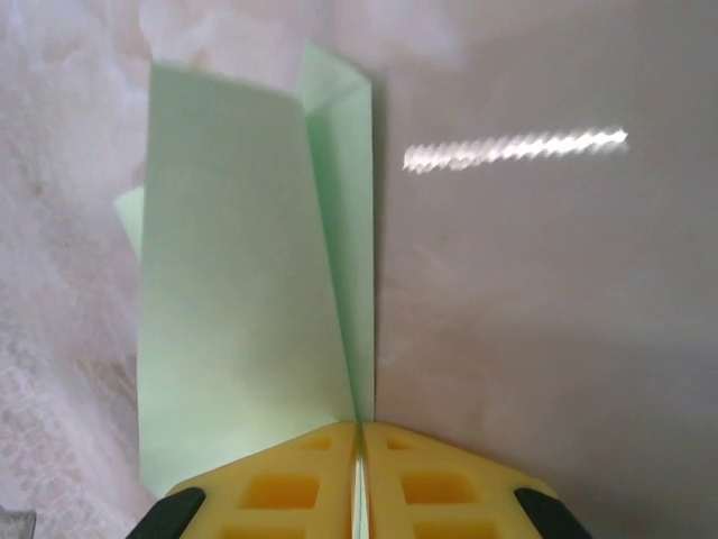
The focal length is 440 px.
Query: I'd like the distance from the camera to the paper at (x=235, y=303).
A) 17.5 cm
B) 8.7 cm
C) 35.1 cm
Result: B
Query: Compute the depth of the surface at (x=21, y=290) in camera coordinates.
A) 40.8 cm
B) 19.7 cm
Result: B
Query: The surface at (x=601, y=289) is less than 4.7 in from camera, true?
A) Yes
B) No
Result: A
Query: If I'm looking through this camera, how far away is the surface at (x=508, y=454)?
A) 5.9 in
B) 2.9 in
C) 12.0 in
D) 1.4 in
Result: B
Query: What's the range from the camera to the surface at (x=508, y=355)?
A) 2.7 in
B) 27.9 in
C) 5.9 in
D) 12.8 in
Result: A
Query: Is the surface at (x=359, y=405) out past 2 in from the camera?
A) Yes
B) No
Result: A
